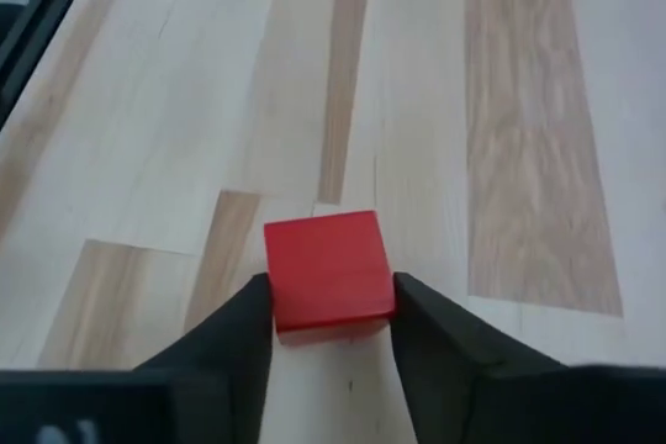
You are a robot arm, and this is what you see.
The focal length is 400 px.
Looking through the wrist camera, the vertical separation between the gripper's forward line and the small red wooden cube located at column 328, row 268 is 1.1 cm up.
